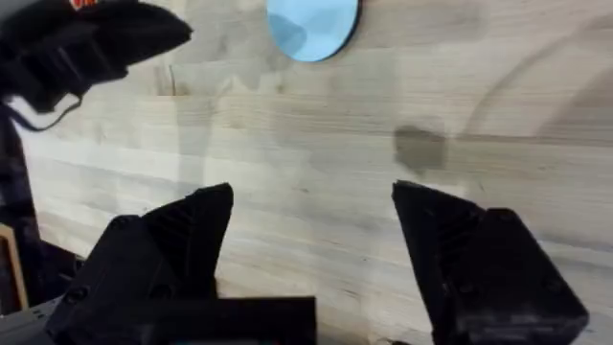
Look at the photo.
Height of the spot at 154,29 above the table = 0.182 metres.
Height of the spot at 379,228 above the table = 0.000 metres.
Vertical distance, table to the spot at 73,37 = 0.226 metres.
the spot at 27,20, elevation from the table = 0.235 metres.
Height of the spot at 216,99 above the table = 0.000 metres.
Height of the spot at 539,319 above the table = 0.239 metres.
